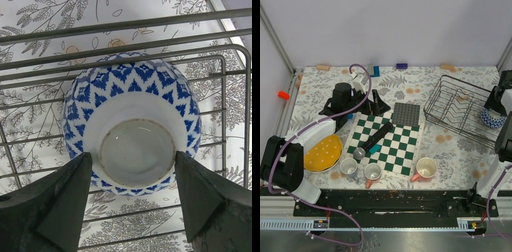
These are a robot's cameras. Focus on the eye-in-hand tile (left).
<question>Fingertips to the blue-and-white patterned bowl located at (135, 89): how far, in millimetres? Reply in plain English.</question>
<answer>Distance from the fingertips to the blue-and-white patterned bowl located at (135, 89): 44 mm.</answer>
